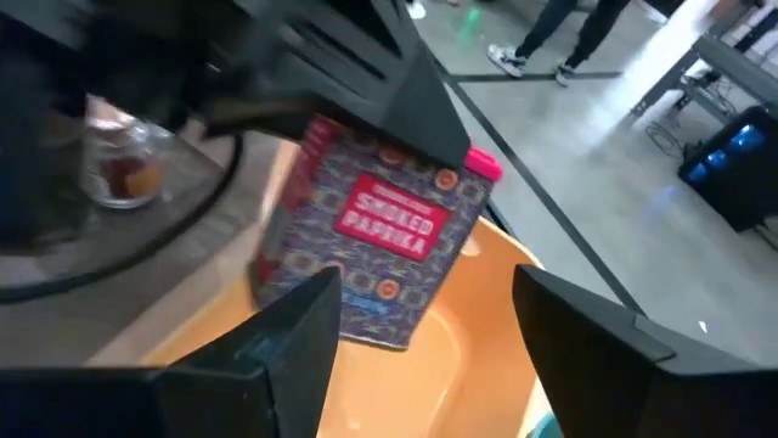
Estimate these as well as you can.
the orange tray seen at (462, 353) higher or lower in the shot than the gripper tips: lower
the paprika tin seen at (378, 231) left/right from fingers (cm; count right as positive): -1.4
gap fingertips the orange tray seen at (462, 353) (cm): 16.1
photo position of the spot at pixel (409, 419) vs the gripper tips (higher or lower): lower
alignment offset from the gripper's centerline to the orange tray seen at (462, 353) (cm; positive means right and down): [3.5, 11.3]
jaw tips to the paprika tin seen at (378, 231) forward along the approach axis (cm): 2.4
